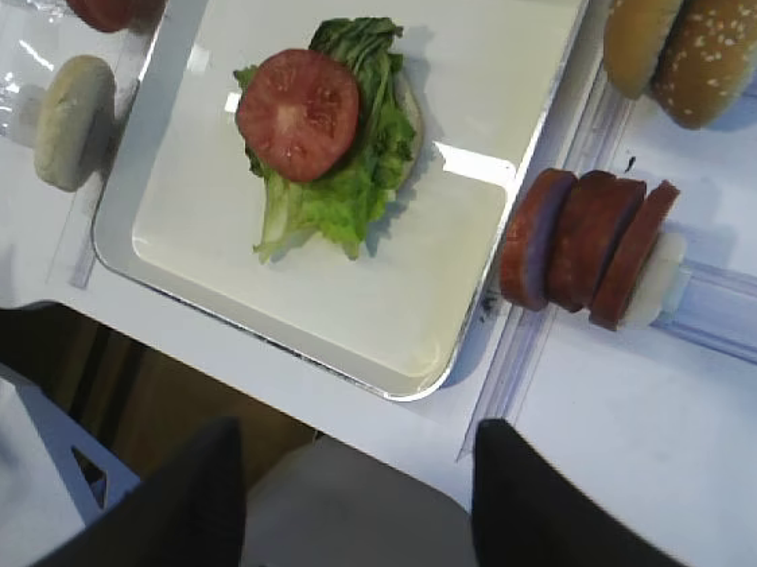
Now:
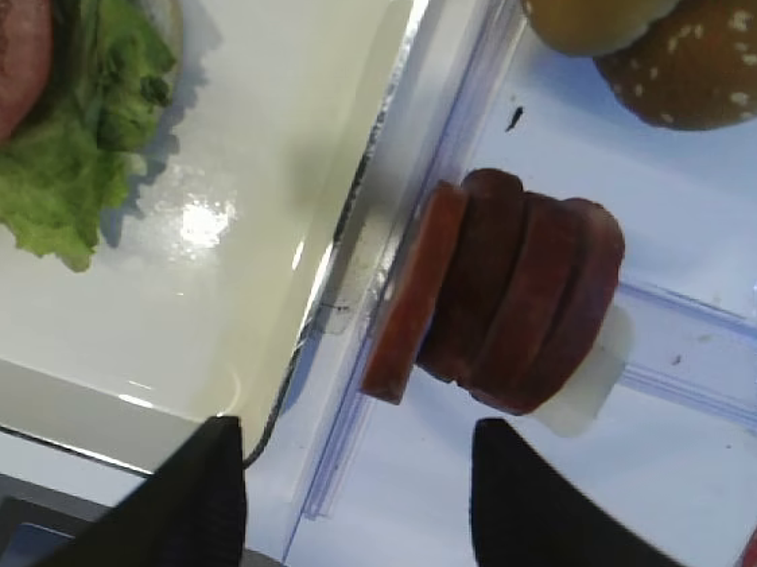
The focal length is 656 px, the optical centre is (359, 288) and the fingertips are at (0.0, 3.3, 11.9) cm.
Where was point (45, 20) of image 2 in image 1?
[355, 114]
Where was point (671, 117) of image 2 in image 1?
[690, 110]
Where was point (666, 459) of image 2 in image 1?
out of view
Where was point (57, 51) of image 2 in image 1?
[358, 129]
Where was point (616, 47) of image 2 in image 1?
[648, 76]
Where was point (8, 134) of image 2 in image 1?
[330, 166]
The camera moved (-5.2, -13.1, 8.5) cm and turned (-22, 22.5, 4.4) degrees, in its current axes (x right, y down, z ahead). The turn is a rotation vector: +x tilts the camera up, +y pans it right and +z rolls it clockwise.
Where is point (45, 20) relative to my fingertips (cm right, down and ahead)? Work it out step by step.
Match in image 1: (355, 114)
Lens distortion: small
Corrected for the turn = (355, 114) rotated by (22, -22.5, -4.4) degrees = (16, -232)
Disparity in y = -232 - 20 = -252 px
Pixels from centre = -232 - 288 = -520 px
Depth = (focal length * move down - pixels from centre * move ahead) / disparity = (656 * (-13.1) - (-520) * 8.5) / (-252) = (-8593.6 - (-4420)) / (-252) = -4173.6 / (-252) = 16.6 cm
Right of the camera ~ -7.8 cm
Down from the camera ~ -6.6 cm
Offset = (right, down, depth) - fingertips = (-7.8, -6.6, 16.6) - (0.0, 3.3, 11.9) = (-7.8, -9.9, 4.7) cm
Would closing now pinch that exact spot? no
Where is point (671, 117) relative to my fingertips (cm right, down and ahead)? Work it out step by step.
Match in image 1: (690, 110)
Lens distortion: small
Corrected for the turn = (690, 110) rotated by (22, -22.5, -4.4) degrees = (414, -188)
Disparity in y = -188 - 117 = -305 px
Pixels from centre = -188 - 288 = -476 px
Depth = (focal length * move down - pixels from centre * move ahead) / disparity = (656 * (-13.1) - (-476) * 8.5) / (-305) = (-8593.6 - (-4046)) / (-305) = -4547.6 / (-305) = 14.9 cm
Right of the camera = (x - centre x) * depth / focal length = (671 - 359) * 14.9 / 656 = 7.1 cm
Down from the camera = (y - centre y) * depth / focal length = (117 - 288) * 14.9 / 656 = -3.9 cm
Offset = (right, down, depth) - fingertips = (7.1, -3.9, 14.9) - (0.0, 3.3, 11.9) = (7.1, -7.2, 3.0) cm
Would closing now pinch that exact spot? no
